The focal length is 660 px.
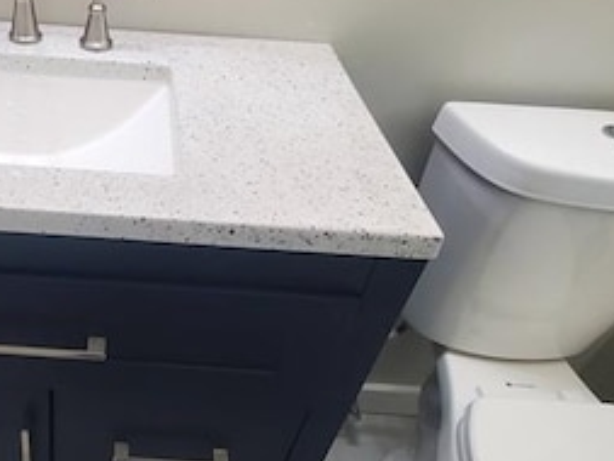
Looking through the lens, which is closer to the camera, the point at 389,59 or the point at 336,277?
the point at 336,277

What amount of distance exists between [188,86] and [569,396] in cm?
83

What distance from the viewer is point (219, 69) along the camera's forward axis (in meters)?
0.98

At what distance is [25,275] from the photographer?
63cm

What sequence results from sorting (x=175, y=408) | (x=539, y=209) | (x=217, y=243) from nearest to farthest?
(x=217, y=243)
(x=175, y=408)
(x=539, y=209)

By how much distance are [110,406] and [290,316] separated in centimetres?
26

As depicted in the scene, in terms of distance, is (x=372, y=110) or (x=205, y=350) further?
(x=372, y=110)

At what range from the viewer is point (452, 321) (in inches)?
47.8

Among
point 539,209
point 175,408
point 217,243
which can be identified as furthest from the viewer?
point 539,209

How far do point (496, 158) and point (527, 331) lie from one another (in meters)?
0.33

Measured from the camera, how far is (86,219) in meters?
0.60

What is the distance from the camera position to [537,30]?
119 centimetres

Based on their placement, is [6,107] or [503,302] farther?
[503,302]

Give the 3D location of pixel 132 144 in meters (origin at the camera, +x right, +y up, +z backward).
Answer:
(-0.25, 0.12, -0.90)

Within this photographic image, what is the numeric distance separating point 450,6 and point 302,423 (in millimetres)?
693

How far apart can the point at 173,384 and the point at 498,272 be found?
1.92 ft

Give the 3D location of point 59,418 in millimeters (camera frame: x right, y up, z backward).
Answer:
(-312, -241, -781)

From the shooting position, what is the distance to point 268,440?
86cm

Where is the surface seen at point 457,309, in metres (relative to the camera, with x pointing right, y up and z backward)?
(0.23, -0.13, -1.20)

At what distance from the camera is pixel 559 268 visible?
113 centimetres

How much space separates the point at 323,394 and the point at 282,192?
262 millimetres

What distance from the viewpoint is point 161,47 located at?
1012 mm

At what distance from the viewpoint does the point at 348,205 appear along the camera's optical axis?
713 mm
